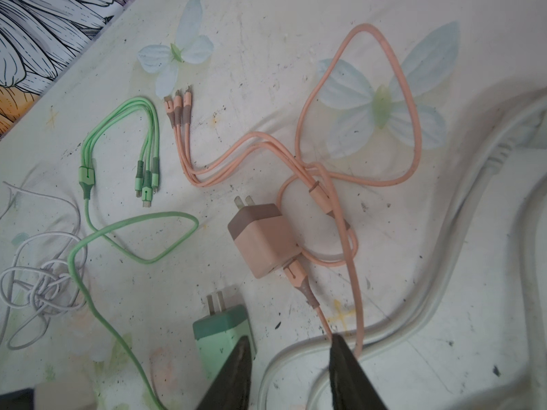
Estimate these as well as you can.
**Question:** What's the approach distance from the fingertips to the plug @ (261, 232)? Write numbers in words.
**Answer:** three inches

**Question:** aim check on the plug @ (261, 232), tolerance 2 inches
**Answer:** yes

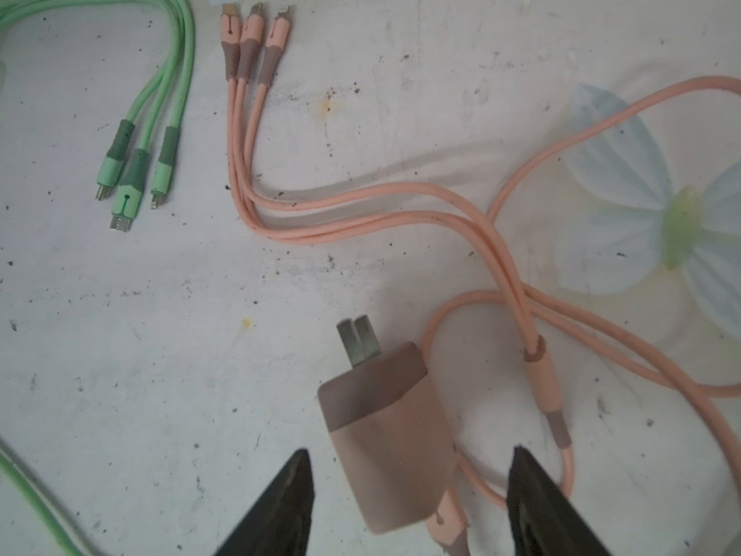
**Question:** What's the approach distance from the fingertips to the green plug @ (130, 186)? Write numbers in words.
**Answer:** four inches

